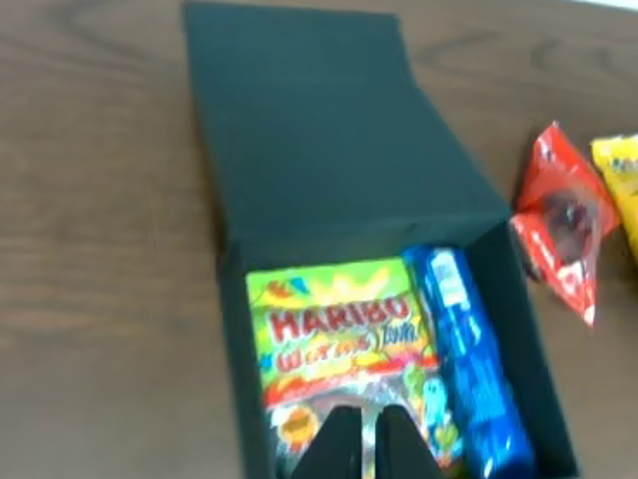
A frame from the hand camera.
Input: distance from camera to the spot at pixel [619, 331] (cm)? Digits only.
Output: 48.5
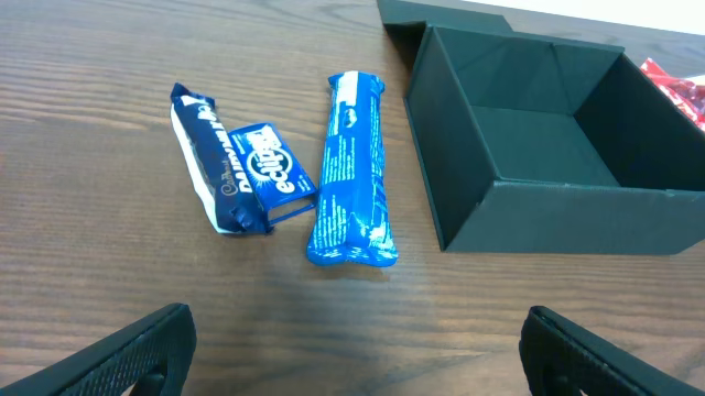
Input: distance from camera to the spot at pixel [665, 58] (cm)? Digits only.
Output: 55.5
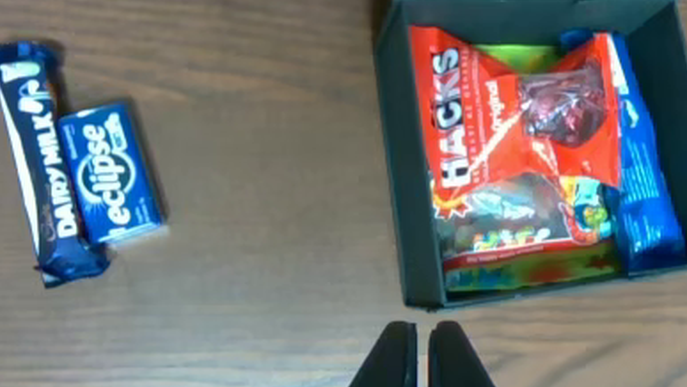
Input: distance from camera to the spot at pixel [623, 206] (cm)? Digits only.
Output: 36.3
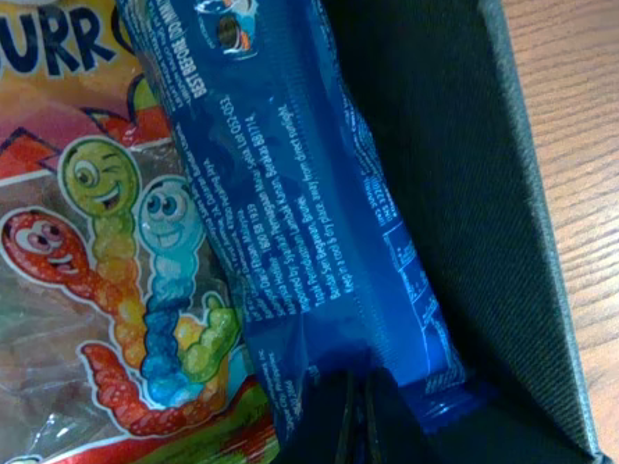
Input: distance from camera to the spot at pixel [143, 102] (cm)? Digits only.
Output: 11.0
